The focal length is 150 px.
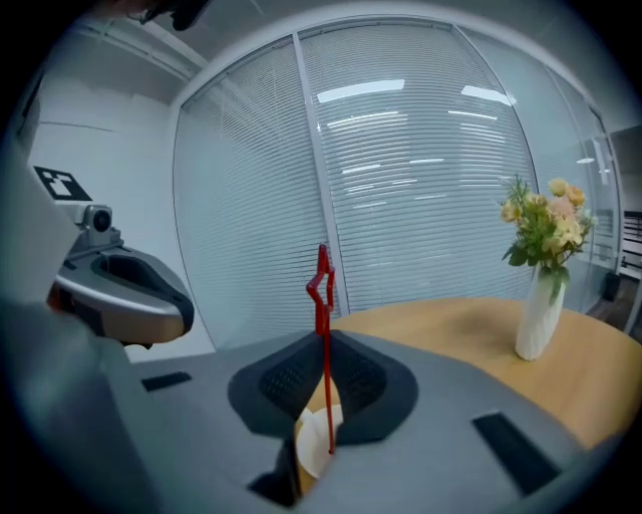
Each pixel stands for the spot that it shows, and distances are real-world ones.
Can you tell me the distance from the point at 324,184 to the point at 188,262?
974 millimetres

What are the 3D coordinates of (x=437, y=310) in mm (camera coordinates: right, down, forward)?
(354, 170, 386)

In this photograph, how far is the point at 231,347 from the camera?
845 millimetres

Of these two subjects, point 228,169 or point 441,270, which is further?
point 228,169

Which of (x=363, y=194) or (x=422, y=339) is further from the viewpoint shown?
(x=363, y=194)

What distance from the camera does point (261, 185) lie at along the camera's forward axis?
61.5 cm

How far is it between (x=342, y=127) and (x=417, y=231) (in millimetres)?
513

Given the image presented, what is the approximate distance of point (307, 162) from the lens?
22.12 inches

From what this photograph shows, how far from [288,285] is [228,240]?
0.391 metres

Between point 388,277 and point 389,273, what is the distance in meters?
0.018

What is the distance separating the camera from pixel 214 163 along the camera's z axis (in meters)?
0.645

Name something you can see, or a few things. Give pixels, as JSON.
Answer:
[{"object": "stick", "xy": [322, 301]}, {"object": "cup", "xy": [313, 437]}]

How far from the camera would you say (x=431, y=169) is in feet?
1.513

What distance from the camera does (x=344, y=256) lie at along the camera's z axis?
0.607m

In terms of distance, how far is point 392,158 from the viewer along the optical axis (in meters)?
0.492

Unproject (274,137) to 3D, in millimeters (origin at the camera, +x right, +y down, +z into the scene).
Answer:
(-219, -535, 564)

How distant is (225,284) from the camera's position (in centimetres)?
75.0

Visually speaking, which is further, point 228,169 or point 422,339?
point 228,169
